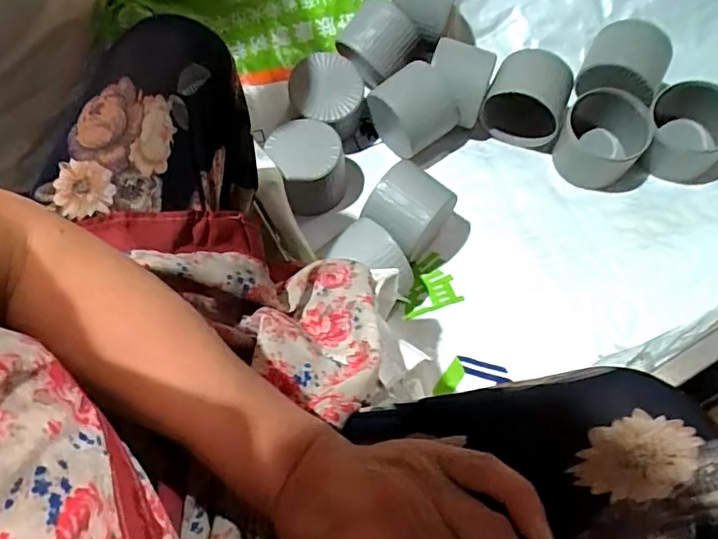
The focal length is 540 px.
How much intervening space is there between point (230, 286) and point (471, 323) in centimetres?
36.1

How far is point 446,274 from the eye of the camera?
71.4cm

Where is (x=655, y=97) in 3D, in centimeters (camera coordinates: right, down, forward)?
(40.2, -23.3, 73.9)

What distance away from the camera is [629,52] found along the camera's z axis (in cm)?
73.8

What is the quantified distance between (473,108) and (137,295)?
1.929ft

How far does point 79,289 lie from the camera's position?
270 millimetres

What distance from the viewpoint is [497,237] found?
0.720m

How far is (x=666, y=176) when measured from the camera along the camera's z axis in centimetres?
74.0

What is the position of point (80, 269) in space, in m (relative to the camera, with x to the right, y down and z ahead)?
(-0.140, 0.000, 0.274)

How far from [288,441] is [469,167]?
580 millimetres

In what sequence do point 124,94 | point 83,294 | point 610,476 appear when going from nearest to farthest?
1. point 610,476
2. point 83,294
3. point 124,94

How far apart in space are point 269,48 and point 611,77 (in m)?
0.492

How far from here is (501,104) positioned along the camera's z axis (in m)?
0.736

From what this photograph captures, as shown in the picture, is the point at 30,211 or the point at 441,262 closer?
the point at 30,211

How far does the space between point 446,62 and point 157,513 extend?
64.7 cm

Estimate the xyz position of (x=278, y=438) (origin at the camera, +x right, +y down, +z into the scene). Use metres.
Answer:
(-0.042, 0.088, 0.282)

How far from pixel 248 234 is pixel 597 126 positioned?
53.9 centimetres

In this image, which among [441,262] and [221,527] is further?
[441,262]

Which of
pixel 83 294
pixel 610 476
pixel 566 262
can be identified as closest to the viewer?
pixel 610 476

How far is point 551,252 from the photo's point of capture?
28.03 inches

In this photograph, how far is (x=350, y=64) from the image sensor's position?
773 mm

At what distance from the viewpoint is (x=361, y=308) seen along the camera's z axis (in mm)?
440

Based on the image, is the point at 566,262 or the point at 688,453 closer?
the point at 688,453
